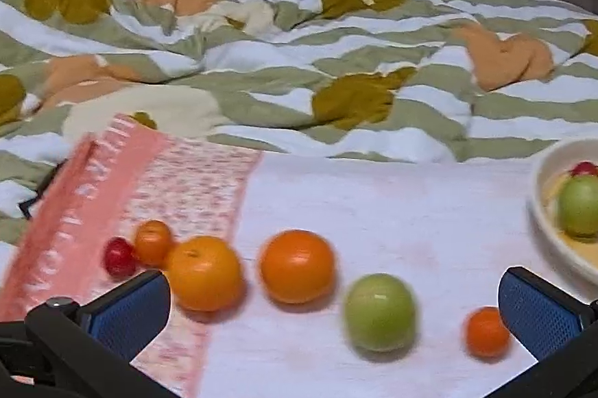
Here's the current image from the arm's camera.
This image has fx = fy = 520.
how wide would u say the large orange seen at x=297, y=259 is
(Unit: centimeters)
5.5

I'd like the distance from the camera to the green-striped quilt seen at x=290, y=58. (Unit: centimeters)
98.1

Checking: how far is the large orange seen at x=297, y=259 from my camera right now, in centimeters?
36.0

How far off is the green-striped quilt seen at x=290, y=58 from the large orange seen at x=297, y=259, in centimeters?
67.7

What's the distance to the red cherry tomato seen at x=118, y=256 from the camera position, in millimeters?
380

